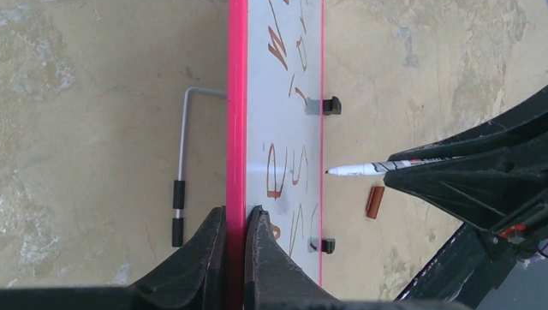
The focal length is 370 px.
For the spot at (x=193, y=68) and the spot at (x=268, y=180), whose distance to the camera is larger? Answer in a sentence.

Of the spot at (x=193, y=68) and the spot at (x=268, y=180), the one with the larger depth is the spot at (x=193, y=68).

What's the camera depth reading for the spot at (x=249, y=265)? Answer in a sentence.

By my estimate, the spot at (x=249, y=265) is 89 mm from the camera.

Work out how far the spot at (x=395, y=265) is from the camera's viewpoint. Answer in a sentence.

Along the camera's viewing axis, the spot at (x=395, y=265) is 479 mm out.

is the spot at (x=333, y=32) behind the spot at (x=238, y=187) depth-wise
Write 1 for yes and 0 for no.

1

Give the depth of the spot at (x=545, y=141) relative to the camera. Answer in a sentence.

Looking through the camera, the spot at (x=545, y=141) is about 215 mm away.

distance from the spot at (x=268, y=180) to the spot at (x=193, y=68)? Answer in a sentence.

As the crow flies, the spot at (x=268, y=180) to the spot at (x=193, y=68) is 220 mm.

